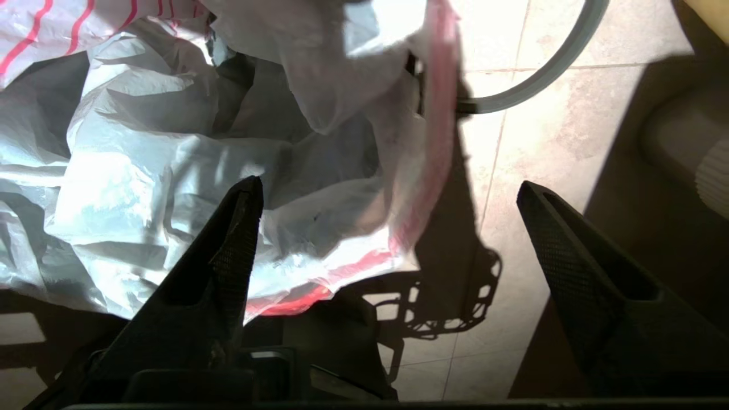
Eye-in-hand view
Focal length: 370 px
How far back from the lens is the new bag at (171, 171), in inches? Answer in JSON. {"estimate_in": 7.5}
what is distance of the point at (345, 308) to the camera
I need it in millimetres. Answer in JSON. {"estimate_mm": 625}
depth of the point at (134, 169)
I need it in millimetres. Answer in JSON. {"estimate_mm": 182}
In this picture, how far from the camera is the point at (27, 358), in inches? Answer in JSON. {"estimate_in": 20.7}
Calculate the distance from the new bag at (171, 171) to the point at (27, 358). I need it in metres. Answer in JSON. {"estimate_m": 0.563}
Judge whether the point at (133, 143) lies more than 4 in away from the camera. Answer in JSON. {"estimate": true}
